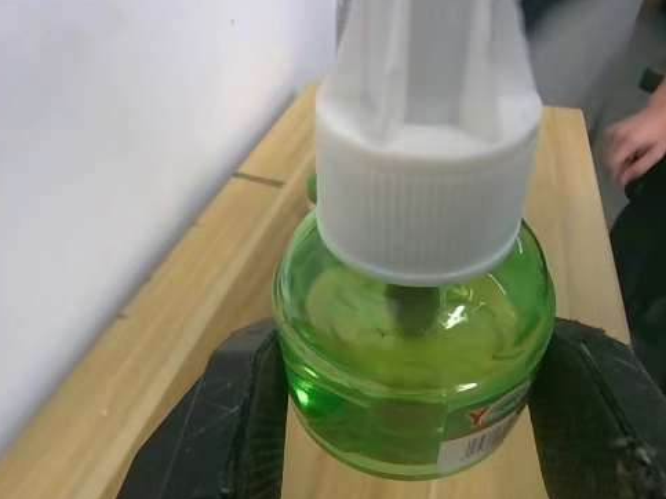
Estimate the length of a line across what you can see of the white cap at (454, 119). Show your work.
True size ≈ 2.4 cm
Opposite edges: (317, 119), (538, 119)
Apparent size = 538 − 317 = 221 px
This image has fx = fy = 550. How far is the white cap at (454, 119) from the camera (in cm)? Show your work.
Depth = focal length × true size / apparent size = 550 × 2.4 / 221 = 6.0 cm
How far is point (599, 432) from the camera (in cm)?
6.7
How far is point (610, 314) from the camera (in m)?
0.320
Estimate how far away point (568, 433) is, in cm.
7.6
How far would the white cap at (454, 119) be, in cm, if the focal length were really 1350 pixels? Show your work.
Depth = focal length × true size / apparent size = 1350 × 2.4 / 221 = 14.7 cm
